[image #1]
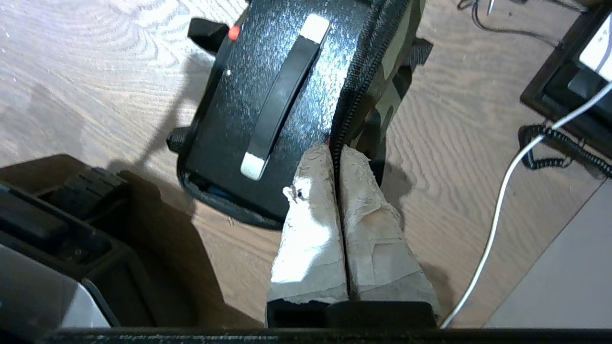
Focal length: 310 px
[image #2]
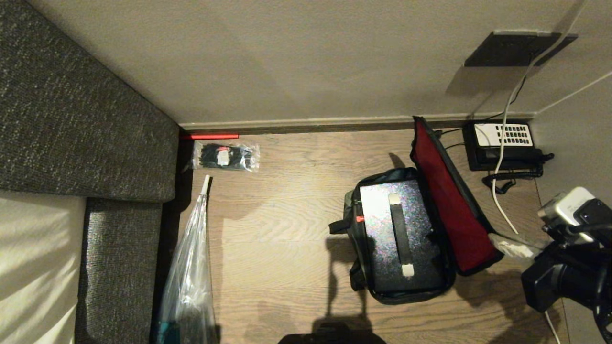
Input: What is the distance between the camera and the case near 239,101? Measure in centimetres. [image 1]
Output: Around 33.9 cm.
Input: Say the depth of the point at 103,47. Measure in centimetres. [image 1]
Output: Around 50.3 cm.
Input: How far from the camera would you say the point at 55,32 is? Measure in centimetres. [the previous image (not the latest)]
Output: Around 50.0 cm.
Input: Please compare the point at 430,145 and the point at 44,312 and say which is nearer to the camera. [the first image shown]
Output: The point at 44,312.
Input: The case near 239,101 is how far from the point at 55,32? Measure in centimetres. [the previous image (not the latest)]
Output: Around 40.3 cm.
